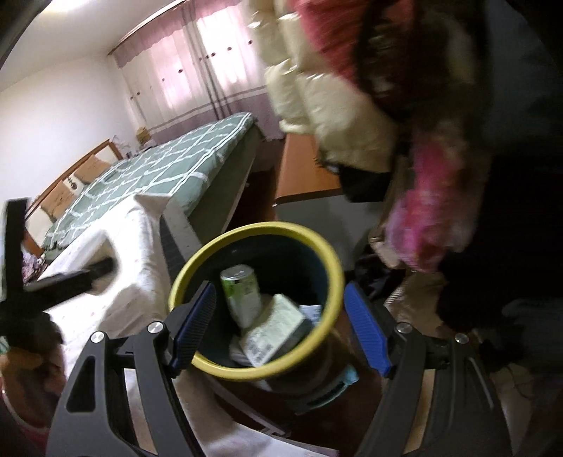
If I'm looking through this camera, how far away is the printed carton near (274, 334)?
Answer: 31.3 centimetres
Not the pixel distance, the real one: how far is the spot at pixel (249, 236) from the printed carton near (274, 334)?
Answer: 16.4 centimetres
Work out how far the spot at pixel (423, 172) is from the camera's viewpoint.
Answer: 15.6 centimetres
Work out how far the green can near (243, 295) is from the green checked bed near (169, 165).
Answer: 131.0 centimetres
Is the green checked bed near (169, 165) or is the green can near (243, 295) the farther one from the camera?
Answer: the green checked bed
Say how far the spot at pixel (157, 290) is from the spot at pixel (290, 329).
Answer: 20.3 centimetres
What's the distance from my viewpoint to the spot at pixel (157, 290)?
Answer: 25.7 centimetres
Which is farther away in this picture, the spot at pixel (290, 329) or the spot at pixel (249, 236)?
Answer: the spot at pixel (249, 236)
